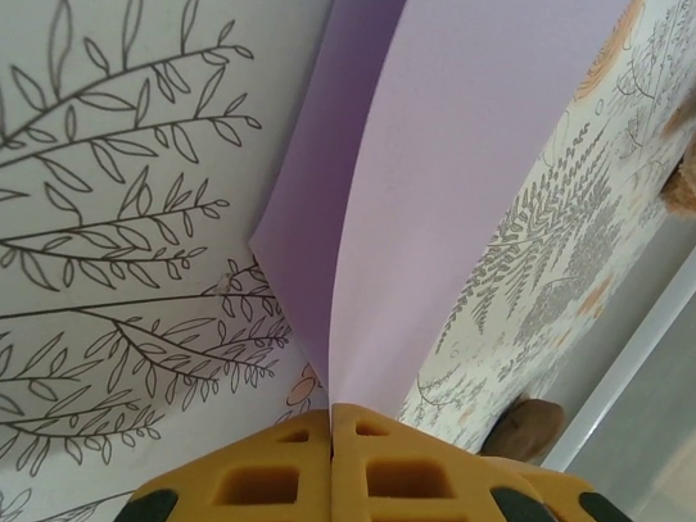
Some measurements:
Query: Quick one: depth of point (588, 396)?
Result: approx. 701 millimetres
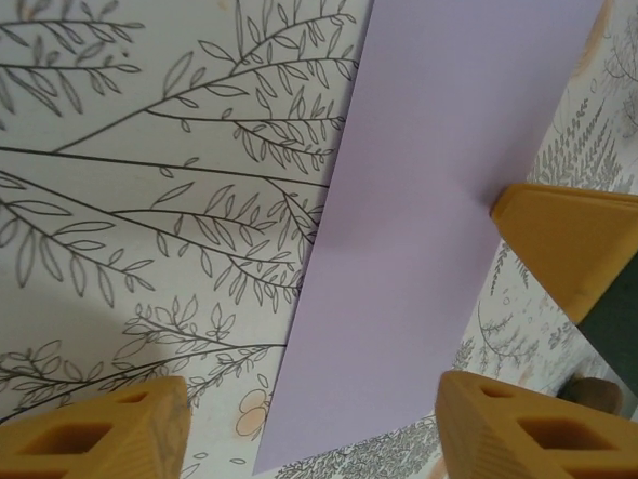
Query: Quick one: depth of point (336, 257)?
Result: approx. 122 millimetres
